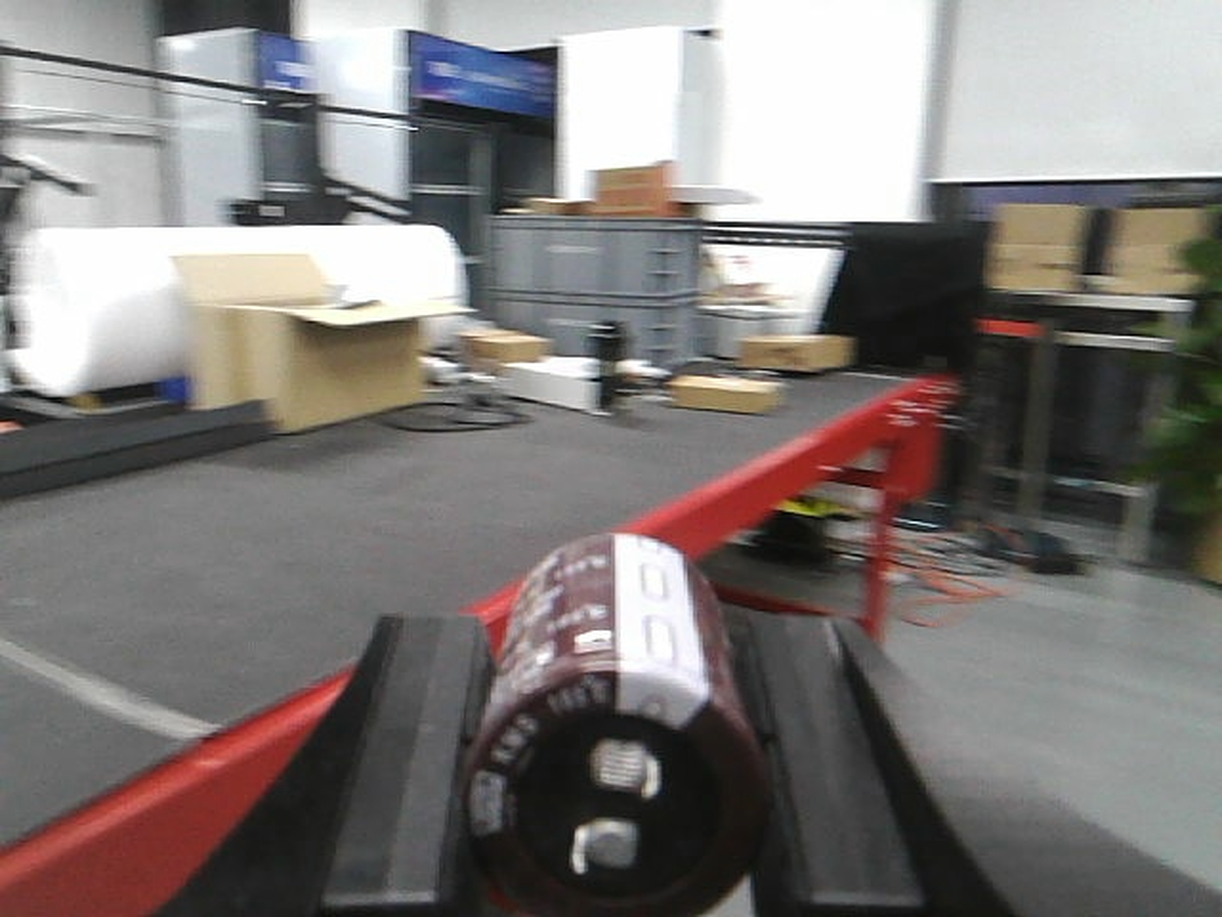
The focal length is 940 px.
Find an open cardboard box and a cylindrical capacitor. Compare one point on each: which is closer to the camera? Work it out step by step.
Open cardboard box: pixel (308, 352), depth ≈ 205.7 cm
Cylindrical capacitor: pixel (611, 734), depth ≈ 9.2 cm
Depths: 9.2 < 205.7
Closer: cylindrical capacitor
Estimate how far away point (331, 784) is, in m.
0.087
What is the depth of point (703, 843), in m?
0.092
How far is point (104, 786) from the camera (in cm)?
66.1
